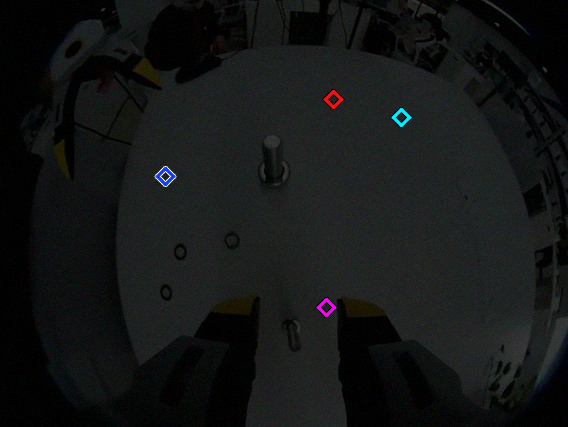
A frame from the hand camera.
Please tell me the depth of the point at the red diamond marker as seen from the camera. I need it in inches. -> 10.7
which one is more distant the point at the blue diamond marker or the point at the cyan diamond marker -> point at the cyan diamond marker
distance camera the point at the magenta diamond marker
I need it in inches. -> 7.0
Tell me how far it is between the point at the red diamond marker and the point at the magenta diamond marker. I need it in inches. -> 12.3
